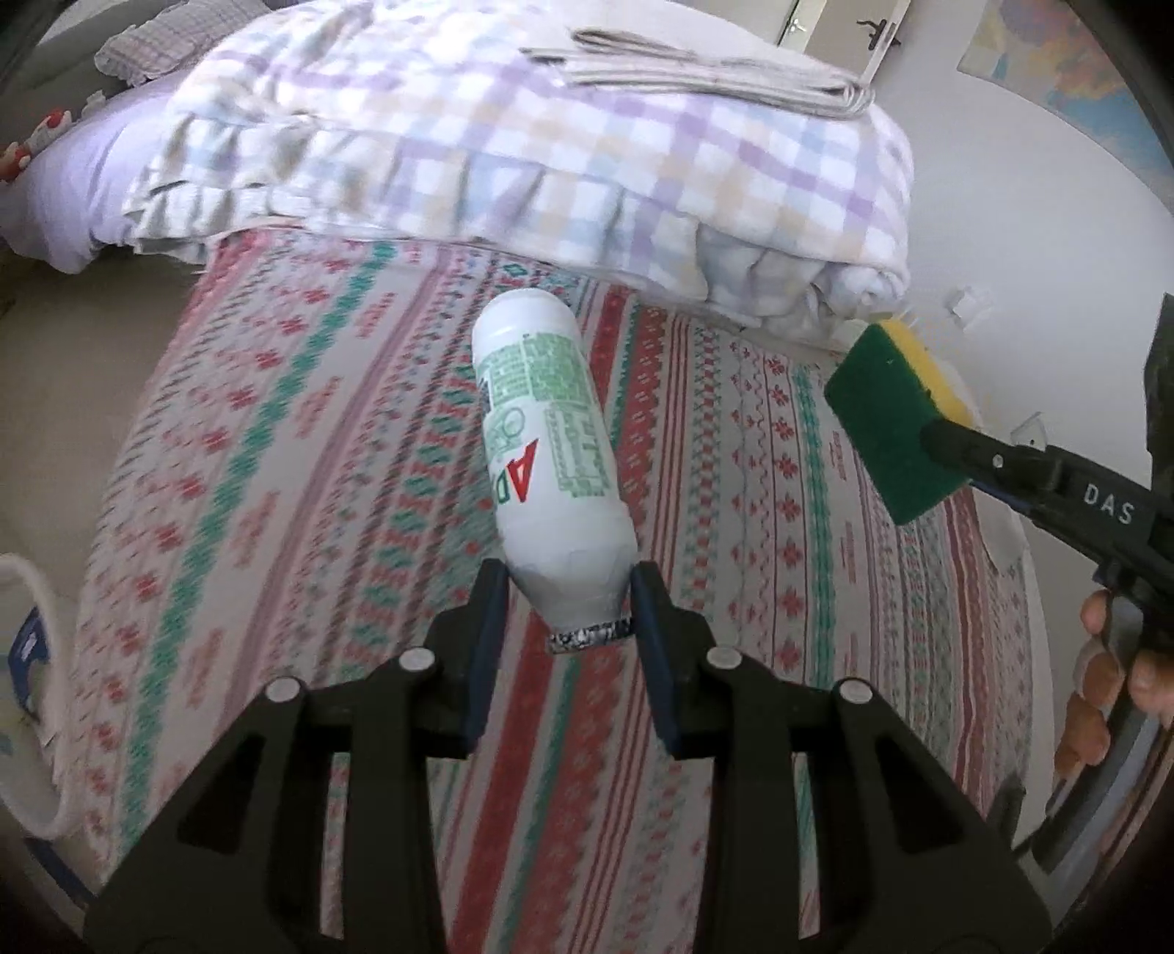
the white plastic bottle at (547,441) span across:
3.5 cm.
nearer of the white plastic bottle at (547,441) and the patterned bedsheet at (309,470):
The white plastic bottle.
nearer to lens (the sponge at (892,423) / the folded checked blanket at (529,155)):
The sponge.
